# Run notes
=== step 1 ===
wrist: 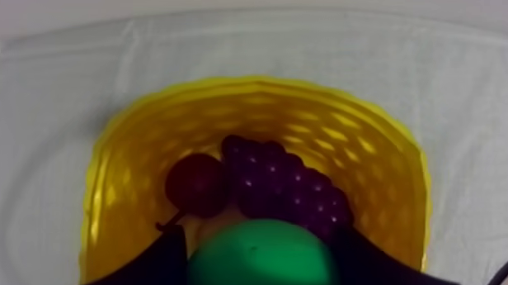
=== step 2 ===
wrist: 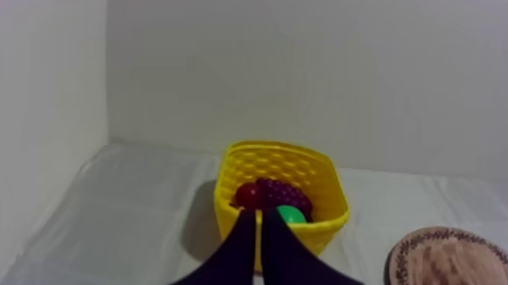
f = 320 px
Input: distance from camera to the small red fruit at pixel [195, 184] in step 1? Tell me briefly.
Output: Its depth is about 24.0 centimetres.
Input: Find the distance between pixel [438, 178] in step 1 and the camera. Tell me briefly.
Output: I'd estimate 26.6 centimetres.
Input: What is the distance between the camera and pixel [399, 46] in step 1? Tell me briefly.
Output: Pixel [399, 46] in step 1 sits about 29.2 centimetres away.
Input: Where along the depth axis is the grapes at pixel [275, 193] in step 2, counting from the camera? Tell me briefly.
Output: The depth is 57.5 centimetres.
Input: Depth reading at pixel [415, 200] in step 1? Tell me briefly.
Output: 16.8 centimetres or so.
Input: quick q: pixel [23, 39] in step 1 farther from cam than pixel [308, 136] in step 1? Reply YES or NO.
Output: YES
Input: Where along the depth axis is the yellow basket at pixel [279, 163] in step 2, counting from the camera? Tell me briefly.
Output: The yellow basket at pixel [279, 163] in step 2 sits about 61.6 centimetres away.
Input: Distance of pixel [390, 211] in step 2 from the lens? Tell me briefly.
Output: Roughly 62.4 centimetres.
